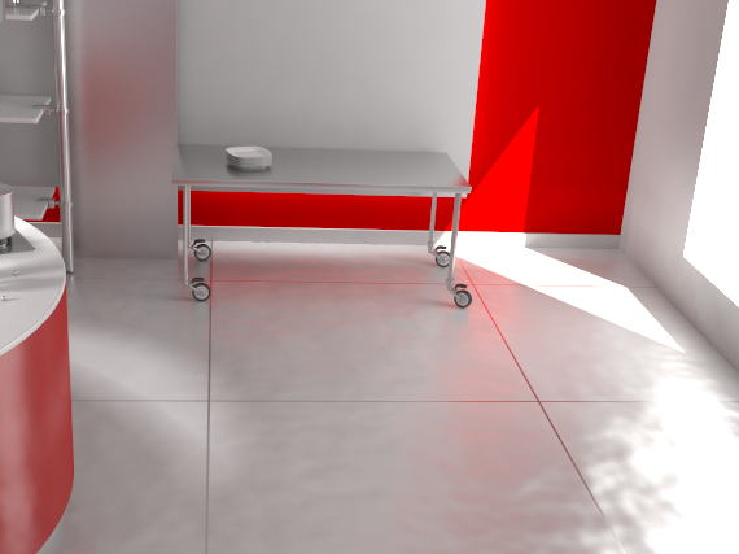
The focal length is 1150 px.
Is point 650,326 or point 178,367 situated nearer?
point 178,367

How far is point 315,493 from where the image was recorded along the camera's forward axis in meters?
4.38

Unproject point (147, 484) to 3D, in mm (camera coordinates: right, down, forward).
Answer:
(-851, 794, 4364)

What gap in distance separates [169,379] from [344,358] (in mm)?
863

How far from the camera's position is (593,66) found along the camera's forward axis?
701 cm

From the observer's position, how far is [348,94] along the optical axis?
21.6 ft

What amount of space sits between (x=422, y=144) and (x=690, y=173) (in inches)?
59.9

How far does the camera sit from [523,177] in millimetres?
7203

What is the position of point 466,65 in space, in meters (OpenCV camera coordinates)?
(0.55, -1.20, 6.61)

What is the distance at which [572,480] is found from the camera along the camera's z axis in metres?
4.59

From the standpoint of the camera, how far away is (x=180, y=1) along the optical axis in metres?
6.30

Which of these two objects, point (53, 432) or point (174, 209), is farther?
point (174, 209)

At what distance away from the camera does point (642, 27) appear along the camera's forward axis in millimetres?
6963

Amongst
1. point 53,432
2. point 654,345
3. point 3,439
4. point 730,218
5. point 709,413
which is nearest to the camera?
point 3,439

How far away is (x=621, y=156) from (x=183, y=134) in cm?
272

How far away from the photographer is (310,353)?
560cm

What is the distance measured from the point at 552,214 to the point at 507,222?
29cm

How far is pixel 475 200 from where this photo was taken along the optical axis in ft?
23.7

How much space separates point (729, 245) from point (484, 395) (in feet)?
6.56

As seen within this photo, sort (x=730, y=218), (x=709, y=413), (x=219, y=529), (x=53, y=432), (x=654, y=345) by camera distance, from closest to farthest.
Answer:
(x=53, y=432)
(x=219, y=529)
(x=709, y=413)
(x=654, y=345)
(x=730, y=218)

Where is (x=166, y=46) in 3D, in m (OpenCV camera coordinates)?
(-1.10, -1.25, 6.30)

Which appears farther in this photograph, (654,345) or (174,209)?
(174,209)

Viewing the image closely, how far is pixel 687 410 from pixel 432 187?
174 centimetres
